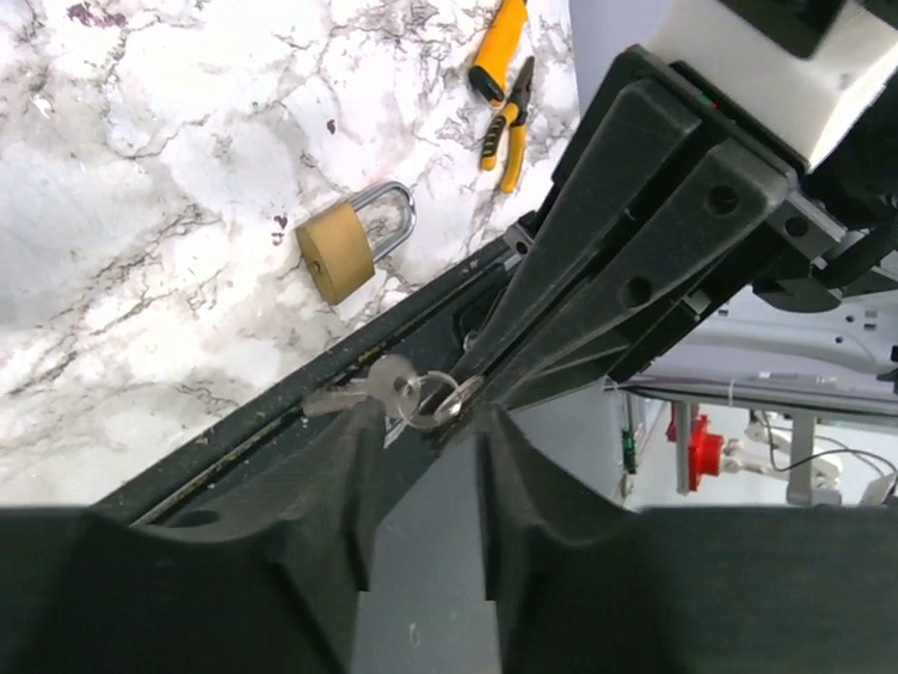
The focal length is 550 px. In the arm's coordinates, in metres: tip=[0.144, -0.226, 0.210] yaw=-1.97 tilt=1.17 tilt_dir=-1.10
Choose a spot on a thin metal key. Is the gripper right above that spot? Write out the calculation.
Thin metal key: pixel (387, 379)
Where the gripper would land: (91, 363)
Gap right in the picture ≈ 0.007 m
Gap up in the picture ≈ 0.007 m (measured in the arm's xy plane; from this camera angle, the point appears below the landing spot)
Picture right, in the arm's axes = (cos(yaw), sin(yaw)) = (cos(-1.97), sin(-1.97)) = (-0.389, -0.921)
Picture up, in the arm's axes = (-sin(yaw), cos(yaw)) = (0.921, -0.389)
Move = gap right * picture right + gap up * picture up = 0.007 * (-0.389, -0.921) + 0.007 * (0.921, -0.389) = (0.004, -0.009) m
Target = tip + move = (0.144, -0.226) + (0.004, -0.009) = (0.148, -0.235) m
Length of the move = sqrt(0.004^2 + (-0.009)^2) = 0.010 m
Lined up (within 0.02 m)? 0.010 < 0.02, so yes
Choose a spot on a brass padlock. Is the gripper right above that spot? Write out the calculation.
Brass padlock: pixel (338, 253)
Where the gripper would land: (91, 363)
Gap right in the picture ≈ 0.143 m
Gap up in the picture ≈ 0.059 m
Picture right, in the arm's axes = (cos(yaw), sin(yaw)) = (cos(-1.97), sin(-1.97)) = (-0.389, -0.921)
Picture up, in the arm's axes = (-sin(yaw), cos(yaw)) = (0.921, -0.389)
Move = gap right * picture right + gap up * picture up = 0.143 * (-0.389, -0.921) + 0.059 * (0.921, -0.389) = (-0.001, -0.155) m
Target = tip + move = (0.144, -0.226) + (-0.001, -0.155) = (0.143, -0.381) m
Length of the move = sqrt((-0.001)^2 + (-0.155)^2) = 0.155 m
Lined up (within 0.02 m)? 0.155 >= 0.02, so no
